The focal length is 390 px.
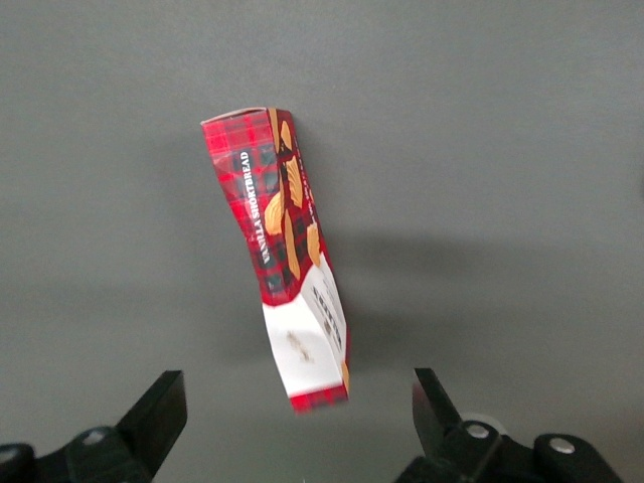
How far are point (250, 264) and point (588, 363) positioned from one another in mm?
339

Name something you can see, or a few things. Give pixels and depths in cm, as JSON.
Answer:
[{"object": "box", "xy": [287, 257], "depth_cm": 26.2}]

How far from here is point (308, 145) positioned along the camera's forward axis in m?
0.33

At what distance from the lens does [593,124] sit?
1.045ft

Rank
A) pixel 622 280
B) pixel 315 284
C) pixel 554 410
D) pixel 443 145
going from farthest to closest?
1. pixel 554 410
2. pixel 622 280
3. pixel 443 145
4. pixel 315 284

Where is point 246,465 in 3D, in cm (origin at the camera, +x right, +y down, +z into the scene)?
(-8.4, 23.3, 41.3)

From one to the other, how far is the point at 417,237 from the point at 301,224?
109 millimetres

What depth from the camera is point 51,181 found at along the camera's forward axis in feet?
1.10

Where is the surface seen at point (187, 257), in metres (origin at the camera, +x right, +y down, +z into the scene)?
(-0.124, 0.009, 0.352)

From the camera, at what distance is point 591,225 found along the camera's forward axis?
0.34 metres

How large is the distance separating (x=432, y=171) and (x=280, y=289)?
16.6cm

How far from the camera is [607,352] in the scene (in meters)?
0.37

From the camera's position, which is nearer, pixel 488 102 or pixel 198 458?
pixel 488 102

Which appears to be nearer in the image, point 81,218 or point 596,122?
point 596,122

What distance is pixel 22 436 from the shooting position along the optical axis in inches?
16.00

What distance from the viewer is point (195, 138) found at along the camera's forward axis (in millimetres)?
324

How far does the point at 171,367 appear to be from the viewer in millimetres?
383

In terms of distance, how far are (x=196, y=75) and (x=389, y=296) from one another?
24.9cm
